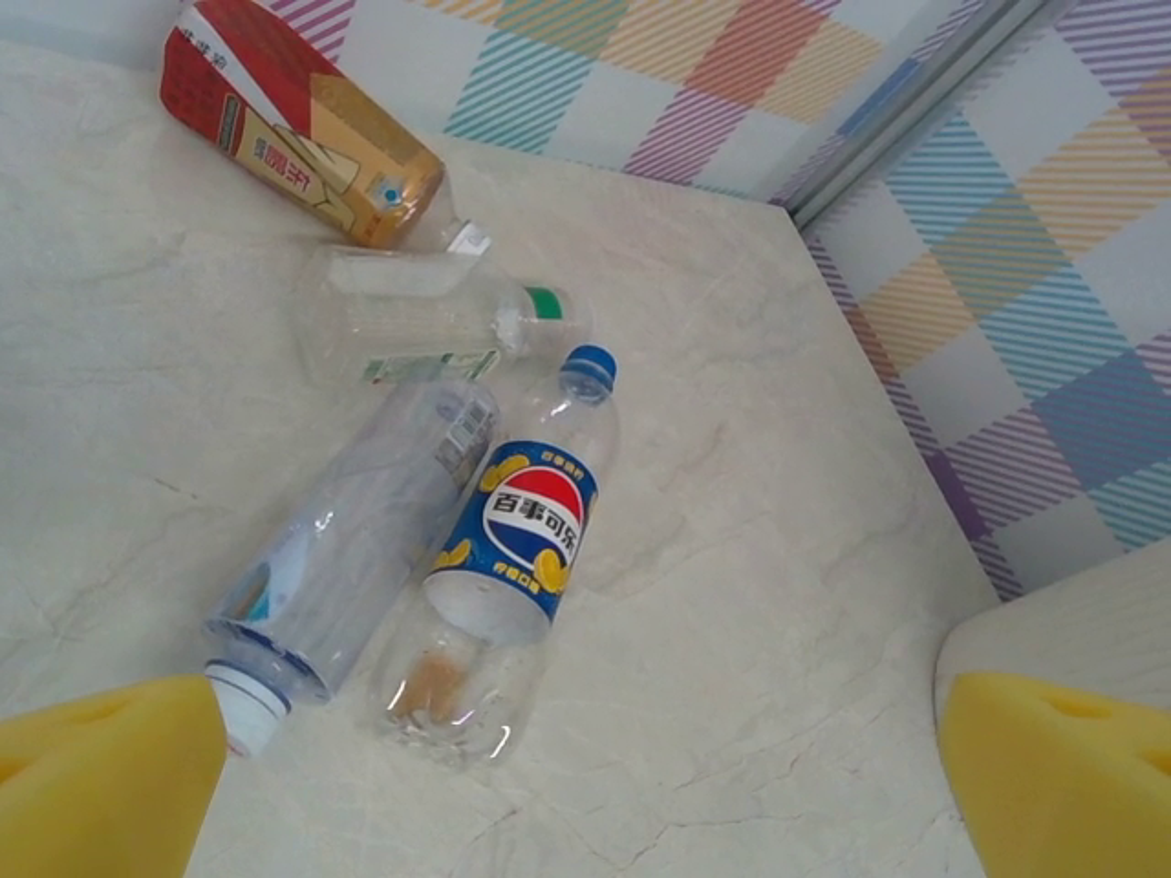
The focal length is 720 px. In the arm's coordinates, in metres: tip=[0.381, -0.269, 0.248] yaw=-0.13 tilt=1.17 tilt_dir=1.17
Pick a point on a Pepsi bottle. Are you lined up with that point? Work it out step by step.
Pepsi bottle: at (461, 668)
Where the gripper would land, going straight down: (240, 876)
Error right in the picture: about 0.075 m
Error up in the picture: about 0.085 m
Picture right, in the arm's axes = (cos(yaw), sin(yaw)) = (cos(-0.13), sin(-0.13)) = (0.992, -0.130)
Picture up, in the arm's axes = (-sin(yaw), cos(yaw)) = (0.130, 0.992)
Move = error right * picture right + error up * picture up = 0.075 * (0.992, -0.130) + 0.085 * (0.130, 0.992) = (0.085, 0.075) m
Target = tip + move = (0.381, -0.269) + (0.085, 0.075) = (0.466, -0.194) m
Distance to move = sqrt(0.085^2 + 0.075^2) = 0.113 m
Lined up (within 0.02 m)? 0.113 >= 0.02, so no
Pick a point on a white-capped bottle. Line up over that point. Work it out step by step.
White-capped bottle: at (290, 630)
Where the gripper would land, going straight down: (240, 876)
Error right in the picture: about -0.010 m (as if seen from straight overhead; perspective puts the point's pixel right of the landing spot)
Error up in the picture: about 0.070 m
Picture right, in the arm's axes = (cos(yaw), sin(yaw)) = (cos(-0.13), sin(-0.13)) = (0.992, -0.130)
Picture up, in the arm's axes = (-sin(yaw), cos(yaw)) = (0.130, 0.992)
Move = error right * picture right + error up * picture up = -0.010 * (0.992, -0.130) + 0.070 * (0.130, 0.992) = (-0.001, 0.071) m
Target = tip + move = (0.381, -0.269) + (-0.001, 0.071) = (0.380, -0.198) m
Distance to move = sqrt((-0.001)^2 + 0.071^2) = 0.071 m
Lined up before moving (within 0.02 m)? 0.071 >= 0.02, so no
